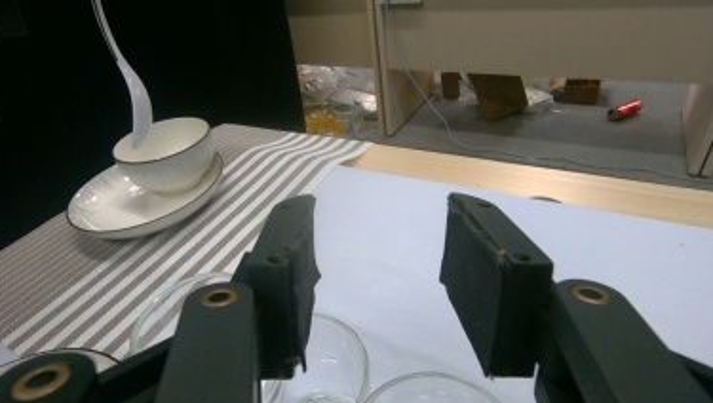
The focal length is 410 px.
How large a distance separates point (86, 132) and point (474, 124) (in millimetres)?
1627

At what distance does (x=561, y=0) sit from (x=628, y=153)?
0.682m

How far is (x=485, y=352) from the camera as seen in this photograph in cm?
7.8

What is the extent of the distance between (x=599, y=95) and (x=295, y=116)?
1.516 metres

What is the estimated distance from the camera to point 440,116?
6.993 ft

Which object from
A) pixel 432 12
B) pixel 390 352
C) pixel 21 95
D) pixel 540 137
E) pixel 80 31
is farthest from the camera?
pixel 540 137

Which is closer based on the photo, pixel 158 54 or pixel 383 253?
pixel 383 253

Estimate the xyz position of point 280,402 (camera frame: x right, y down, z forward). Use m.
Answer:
(-0.049, 0.129, 0.264)

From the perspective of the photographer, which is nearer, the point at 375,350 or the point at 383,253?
the point at 375,350

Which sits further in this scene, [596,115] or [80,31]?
[596,115]

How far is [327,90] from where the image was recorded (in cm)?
247.9

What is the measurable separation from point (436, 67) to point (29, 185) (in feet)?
4.762

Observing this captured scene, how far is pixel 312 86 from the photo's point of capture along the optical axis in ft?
8.317

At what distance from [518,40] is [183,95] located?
117.7cm

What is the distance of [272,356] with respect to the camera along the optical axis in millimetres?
76

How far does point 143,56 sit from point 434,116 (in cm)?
144.6

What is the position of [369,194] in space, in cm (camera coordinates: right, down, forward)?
(1.4, -0.7, 46.3)

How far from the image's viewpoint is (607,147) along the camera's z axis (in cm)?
171.4

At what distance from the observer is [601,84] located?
213.0 cm

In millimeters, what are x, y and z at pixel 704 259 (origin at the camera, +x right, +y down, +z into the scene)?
(274, 46, 332)

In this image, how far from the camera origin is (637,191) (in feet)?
1.456

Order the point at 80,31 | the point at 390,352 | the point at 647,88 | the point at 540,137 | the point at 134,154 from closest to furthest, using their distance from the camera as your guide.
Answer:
the point at 390,352, the point at 134,154, the point at 80,31, the point at 540,137, the point at 647,88

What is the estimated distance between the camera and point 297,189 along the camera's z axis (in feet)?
1.612
